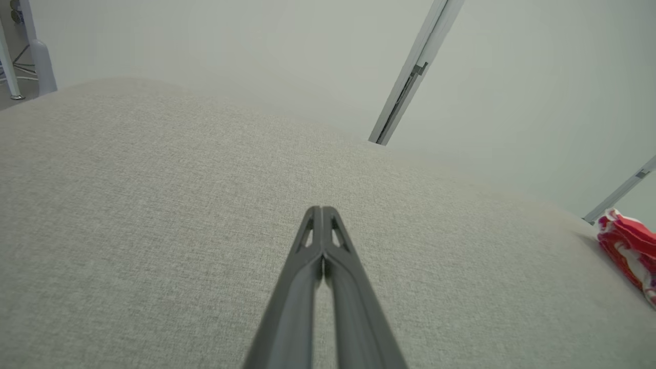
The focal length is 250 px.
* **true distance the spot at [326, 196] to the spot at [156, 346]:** 18.3 cm.
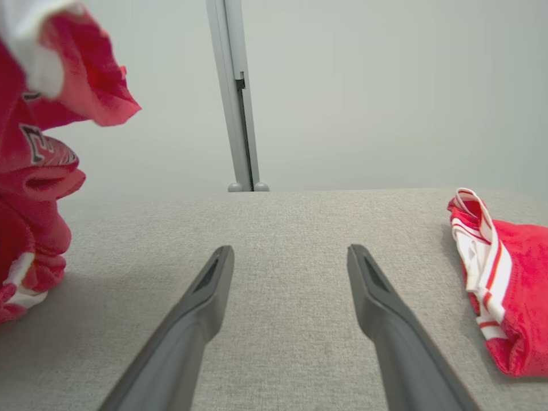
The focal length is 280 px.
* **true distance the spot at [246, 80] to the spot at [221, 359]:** 63.4 cm.
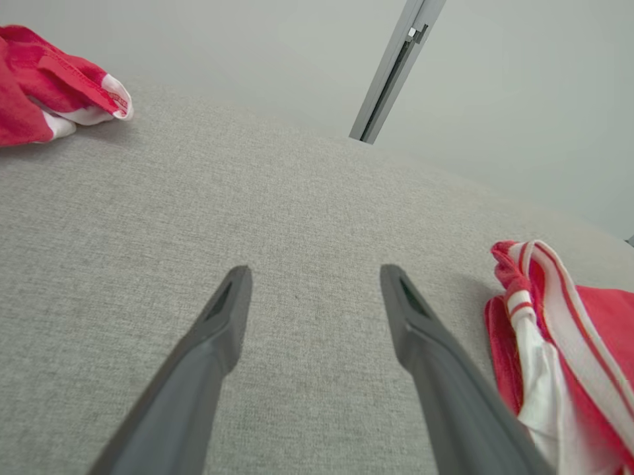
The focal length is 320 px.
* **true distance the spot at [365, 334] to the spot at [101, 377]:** 13.3 cm.
